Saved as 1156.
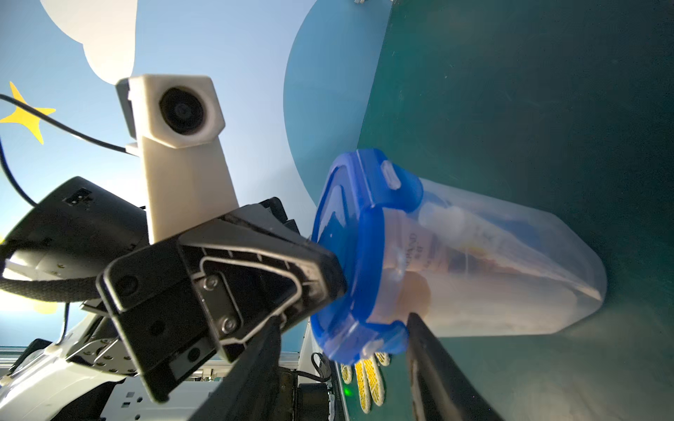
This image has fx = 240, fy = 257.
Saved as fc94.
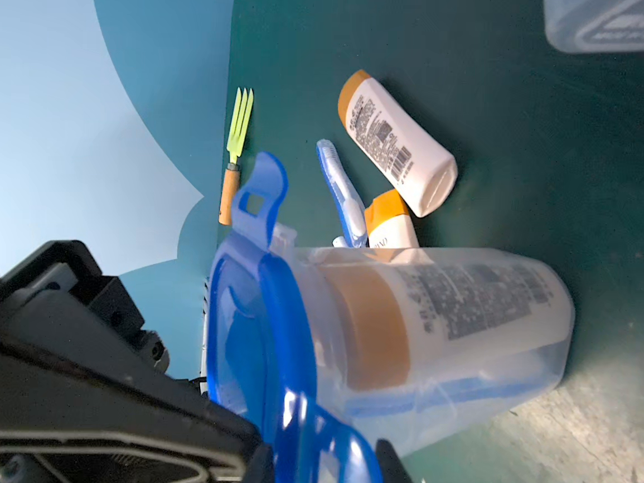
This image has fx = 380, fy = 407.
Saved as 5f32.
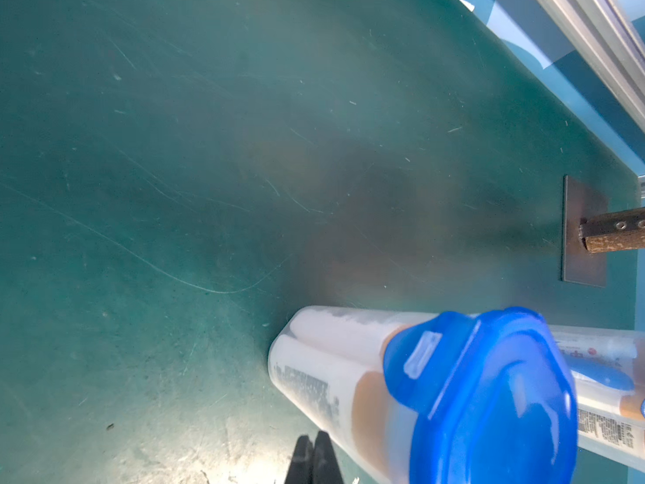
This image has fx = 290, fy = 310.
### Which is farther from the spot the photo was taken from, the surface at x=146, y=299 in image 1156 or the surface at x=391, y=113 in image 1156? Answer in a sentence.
Between the surface at x=146, y=299 in image 1156 and the surface at x=391, y=113 in image 1156, the one lying at greater depth is the surface at x=391, y=113 in image 1156.

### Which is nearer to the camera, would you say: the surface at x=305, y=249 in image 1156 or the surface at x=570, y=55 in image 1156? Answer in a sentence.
Of the two, the surface at x=305, y=249 in image 1156 and the surface at x=570, y=55 in image 1156, the one nearest the camera is the surface at x=305, y=249 in image 1156.

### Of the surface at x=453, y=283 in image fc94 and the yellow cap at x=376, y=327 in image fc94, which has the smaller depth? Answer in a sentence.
The nearer to the camera, of the surface at x=453, y=283 in image fc94 and the yellow cap at x=376, y=327 in image fc94, is the yellow cap at x=376, y=327 in image fc94.

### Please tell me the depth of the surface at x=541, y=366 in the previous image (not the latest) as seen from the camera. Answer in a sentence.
The depth of the surface at x=541, y=366 in the previous image (not the latest) is 15.8 cm.

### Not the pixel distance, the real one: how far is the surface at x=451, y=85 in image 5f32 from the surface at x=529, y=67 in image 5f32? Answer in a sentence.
The distance from the surface at x=451, y=85 in image 5f32 to the surface at x=529, y=67 in image 5f32 is 15.6 cm.

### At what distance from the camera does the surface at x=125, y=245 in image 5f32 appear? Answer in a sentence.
Seen from the camera, the surface at x=125, y=245 in image 5f32 lies at a depth of 16.3 cm.

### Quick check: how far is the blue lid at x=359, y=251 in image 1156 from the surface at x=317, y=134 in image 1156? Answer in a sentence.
The distance of the blue lid at x=359, y=251 in image 1156 from the surface at x=317, y=134 in image 1156 is about 54.1 cm.

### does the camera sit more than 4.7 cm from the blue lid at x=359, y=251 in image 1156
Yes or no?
yes

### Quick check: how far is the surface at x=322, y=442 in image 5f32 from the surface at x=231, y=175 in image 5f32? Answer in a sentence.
The segment joining the surface at x=322, y=442 in image 5f32 and the surface at x=231, y=175 in image 5f32 has a length of 16.1 cm.

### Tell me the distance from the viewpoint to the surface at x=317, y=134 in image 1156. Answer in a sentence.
From the look of it, the surface at x=317, y=134 in image 1156 is 59.8 cm from the camera.

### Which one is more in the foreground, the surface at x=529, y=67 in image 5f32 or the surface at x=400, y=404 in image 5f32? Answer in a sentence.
In the depth comparison of the surface at x=529, y=67 in image 5f32 and the surface at x=400, y=404 in image 5f32, the closer one is the surface at x=400, y=404 in image 5f32.

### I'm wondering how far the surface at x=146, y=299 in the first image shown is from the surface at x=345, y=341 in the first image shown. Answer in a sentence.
Measured point to point, the surface at x=345, y=341 in the first image shown and the surface at x=146, y=299 in the first image shown are 8.7 cm apart.

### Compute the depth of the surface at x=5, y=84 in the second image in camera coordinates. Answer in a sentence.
The surface at x=5, y=84 in the second image appears at a camera distance of 53.3 cm.

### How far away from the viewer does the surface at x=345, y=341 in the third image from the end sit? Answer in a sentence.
The distance from the camera to the surface at x=345, y=341 in the third image from the end comes out to 9.3 cm.

